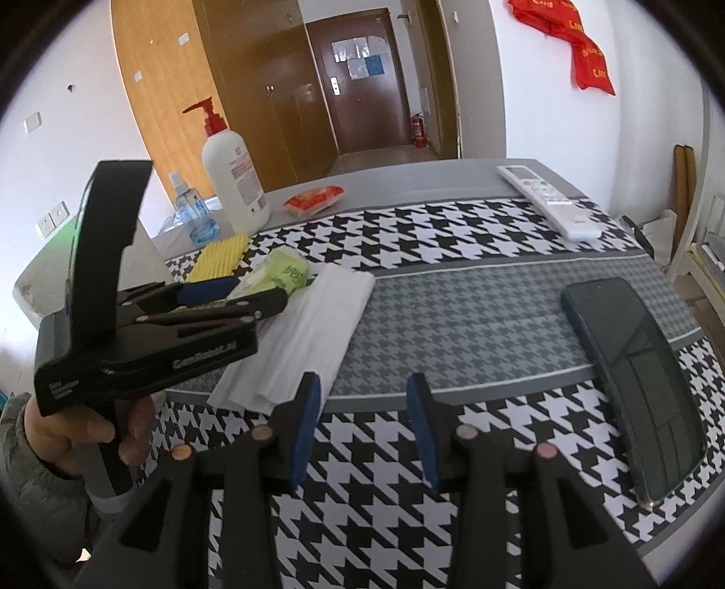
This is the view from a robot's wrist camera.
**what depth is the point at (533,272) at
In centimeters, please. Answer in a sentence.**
The point at (533,272) appears at a camera distance of 19.5 cm.

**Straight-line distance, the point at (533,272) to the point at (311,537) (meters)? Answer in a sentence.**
Measured in 3D, the distance from the point at (533,272) to the point at (311,537) is 0.237 m.

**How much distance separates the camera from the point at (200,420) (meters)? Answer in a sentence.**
In this image, the depth of the point at (200,420) is roughly 0.161 m.

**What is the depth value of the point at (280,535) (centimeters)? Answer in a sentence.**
In this image, the depth of the point at (280,535) is roughly 10.3 cm.

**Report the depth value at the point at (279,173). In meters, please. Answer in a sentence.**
In this image, the depth of the point at (279,173) is roughly 1.639 m.

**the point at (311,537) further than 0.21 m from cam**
nope

